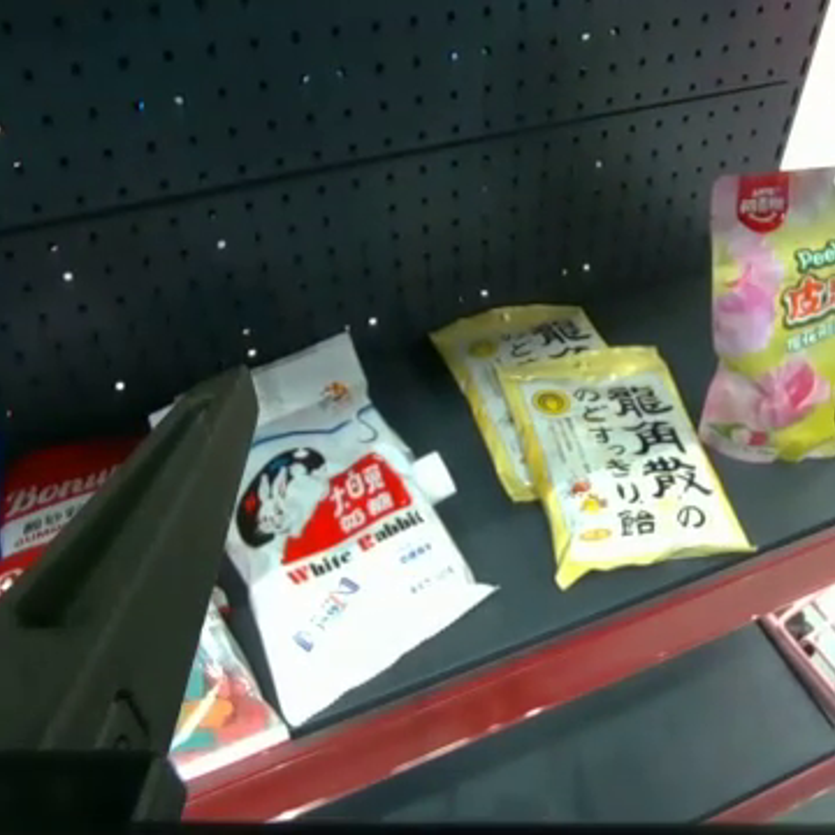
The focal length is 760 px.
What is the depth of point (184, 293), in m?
0.528
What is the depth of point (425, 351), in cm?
63.0
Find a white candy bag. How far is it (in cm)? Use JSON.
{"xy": [344, 555], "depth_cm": 45.1}
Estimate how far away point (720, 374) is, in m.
0.526
